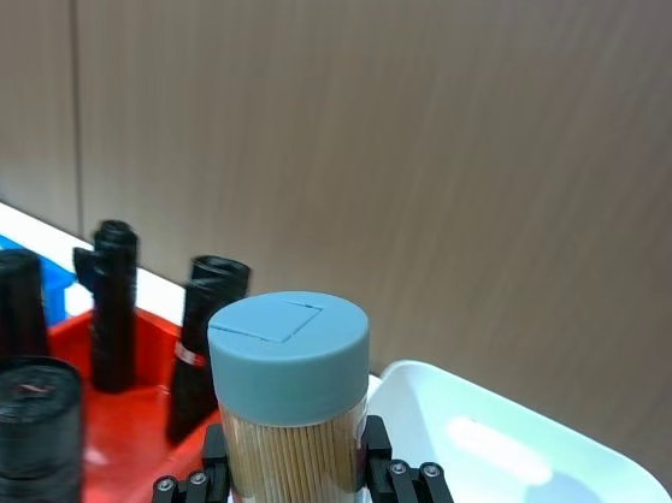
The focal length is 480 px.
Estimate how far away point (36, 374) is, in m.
0.23
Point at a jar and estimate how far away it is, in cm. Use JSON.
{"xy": [288, 351], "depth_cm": 11.7}
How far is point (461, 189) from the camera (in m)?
0.43
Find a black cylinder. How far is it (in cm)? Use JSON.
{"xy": [6, 276], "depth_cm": 29.8}
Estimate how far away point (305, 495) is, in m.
0.13
